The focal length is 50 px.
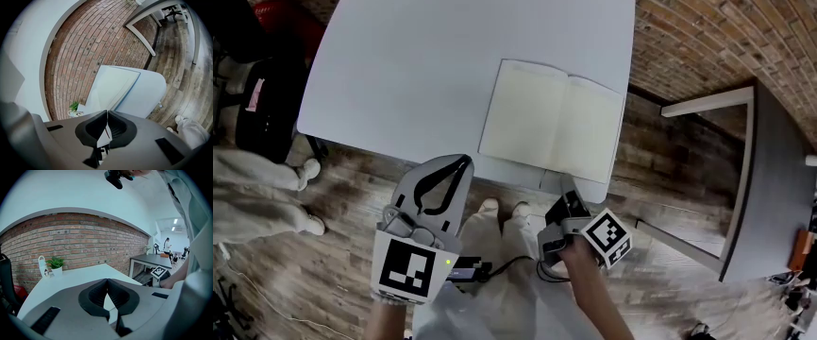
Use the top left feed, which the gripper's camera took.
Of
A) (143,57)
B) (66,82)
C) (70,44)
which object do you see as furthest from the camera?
(143,57)

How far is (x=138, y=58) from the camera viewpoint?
2.252 ft

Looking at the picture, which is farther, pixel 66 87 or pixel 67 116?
pixel 67 116

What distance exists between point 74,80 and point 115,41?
73.4cm

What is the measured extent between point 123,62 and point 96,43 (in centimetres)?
43.2

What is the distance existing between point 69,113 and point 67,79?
478mm

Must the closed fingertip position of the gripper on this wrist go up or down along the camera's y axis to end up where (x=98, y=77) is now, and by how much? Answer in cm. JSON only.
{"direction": "up", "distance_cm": 14.0}

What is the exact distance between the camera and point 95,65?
57.5 cm

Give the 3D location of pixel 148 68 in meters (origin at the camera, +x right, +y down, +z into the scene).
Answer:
(0.853, -0.340, 0.825)

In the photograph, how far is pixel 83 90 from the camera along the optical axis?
0.661 meters

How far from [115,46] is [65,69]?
693 mm

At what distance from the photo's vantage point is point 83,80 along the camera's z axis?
1.997ft

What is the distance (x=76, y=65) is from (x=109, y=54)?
413 millimetres

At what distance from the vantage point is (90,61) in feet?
1.788

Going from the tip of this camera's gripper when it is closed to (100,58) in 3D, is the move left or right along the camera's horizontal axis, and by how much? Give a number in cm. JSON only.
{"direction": "left", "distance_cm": 7.1}

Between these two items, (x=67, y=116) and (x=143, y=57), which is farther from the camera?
(x=67, y=116)

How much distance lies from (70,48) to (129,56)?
0.765 m

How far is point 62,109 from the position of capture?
0.692 m

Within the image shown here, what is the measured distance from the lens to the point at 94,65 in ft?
1.893

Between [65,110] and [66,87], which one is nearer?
[66,87]

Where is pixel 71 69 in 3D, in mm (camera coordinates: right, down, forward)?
(-426, -190, 522)

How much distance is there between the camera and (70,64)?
1.629 ft

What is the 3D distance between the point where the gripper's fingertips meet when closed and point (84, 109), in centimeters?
63.6

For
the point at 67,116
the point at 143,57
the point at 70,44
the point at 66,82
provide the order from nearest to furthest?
the point at 70,44 → the point at 66,82 → the point at 143,57 → the point at 67,116

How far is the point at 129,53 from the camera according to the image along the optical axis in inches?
24.37

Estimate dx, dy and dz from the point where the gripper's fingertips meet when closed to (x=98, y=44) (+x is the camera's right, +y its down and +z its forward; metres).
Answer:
(-0.096, -0.537, 0.383)

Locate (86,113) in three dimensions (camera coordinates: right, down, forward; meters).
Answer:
(-0.228, 0.311, 0.501)
